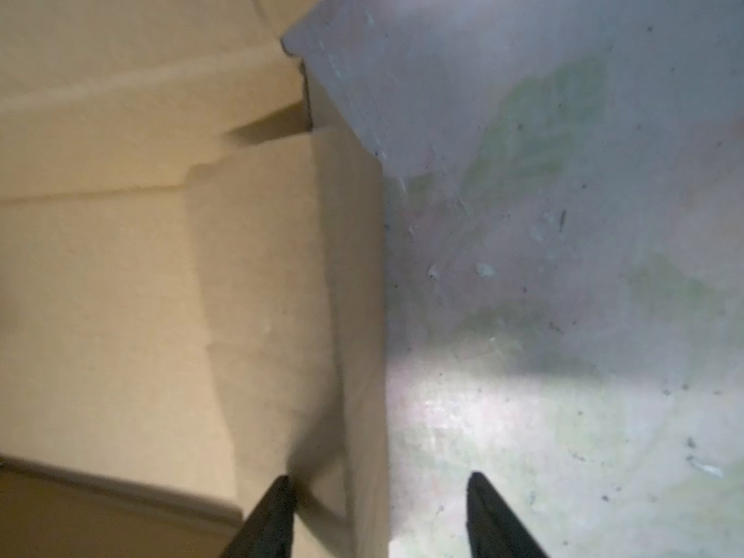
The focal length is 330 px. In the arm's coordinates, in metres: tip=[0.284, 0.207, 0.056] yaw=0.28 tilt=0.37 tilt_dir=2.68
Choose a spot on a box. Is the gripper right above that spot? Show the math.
Box: pixel (144, 236)
Where the gripper would land: (375, 487)
Offset right in the image ≈ -0.116 m
Offset up in the image ≈ 0.064 m
Image right, in the arm's axes = (cos(yaw), sin(yaw)) = (cos(0.28), sin(0.28)) = (0.961, 0.276)
Image up, in the arm's axes = (-sin(yaw), cos(yaw)) = (-0.276, 0.961)
Move = offset right × image right + offset up × image up = -0.116 × (0.961, 0.276) + 0.064 × (-0.276, 0.961) = (-0.129, 0.029) m
Goal = tip + move = (0.284, 0.207) + (-0.129, 0.029) = (0.155, 0.236) m
Distance to move = √((-0.129)² + 0.029²) = 0.132 m
Lined up (within 0.02 m)? 0.132 ≥ 0.02, so no
